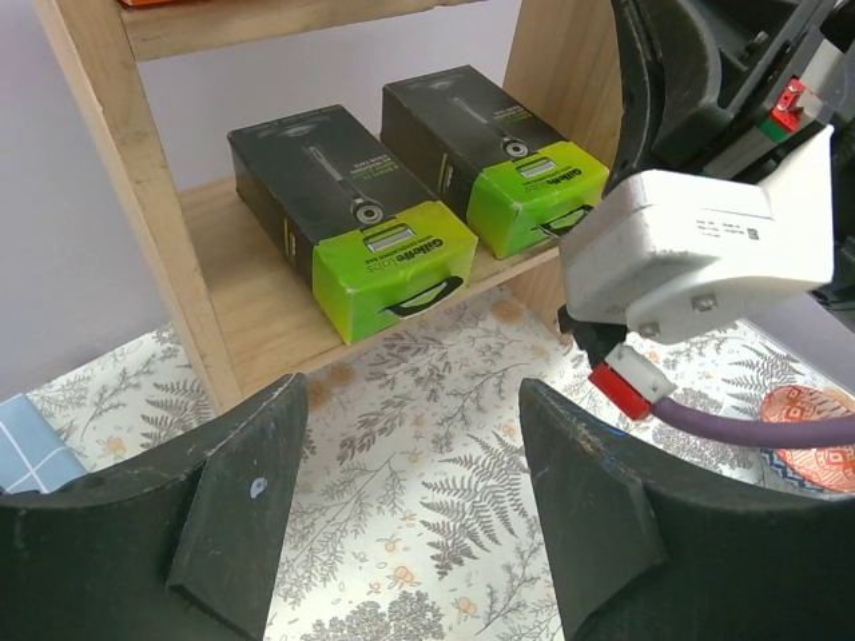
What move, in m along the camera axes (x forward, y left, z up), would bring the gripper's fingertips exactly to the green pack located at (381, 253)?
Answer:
(0.179, 0.021, 0.063)
